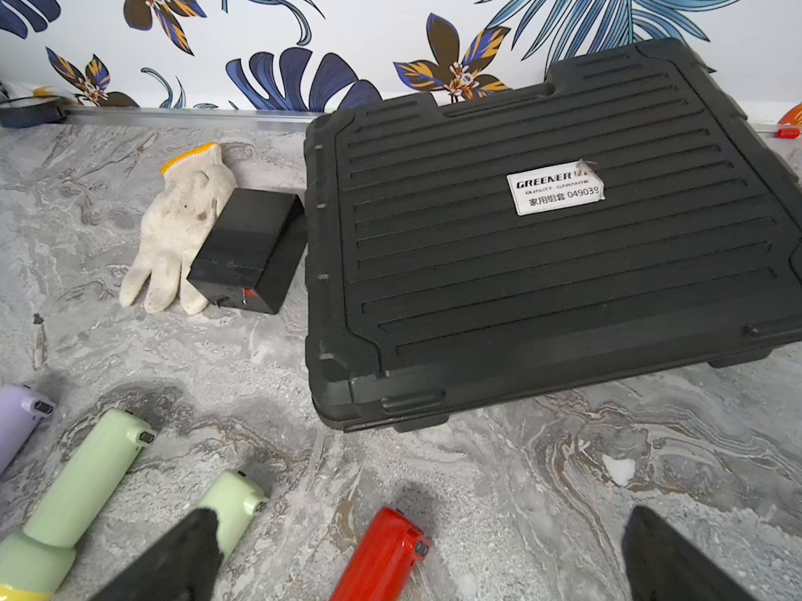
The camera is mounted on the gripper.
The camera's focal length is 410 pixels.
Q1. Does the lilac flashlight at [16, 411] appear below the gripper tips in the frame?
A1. no

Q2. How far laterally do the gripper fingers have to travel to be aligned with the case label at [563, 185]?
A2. 10.3 centimeters right

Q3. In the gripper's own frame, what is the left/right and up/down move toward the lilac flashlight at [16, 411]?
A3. 33.3 centimeters left, 14.0 centimeters down

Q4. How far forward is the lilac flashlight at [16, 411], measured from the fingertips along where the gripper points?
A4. 19.7 centimeters

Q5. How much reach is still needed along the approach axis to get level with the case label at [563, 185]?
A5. 25.5 centimeters

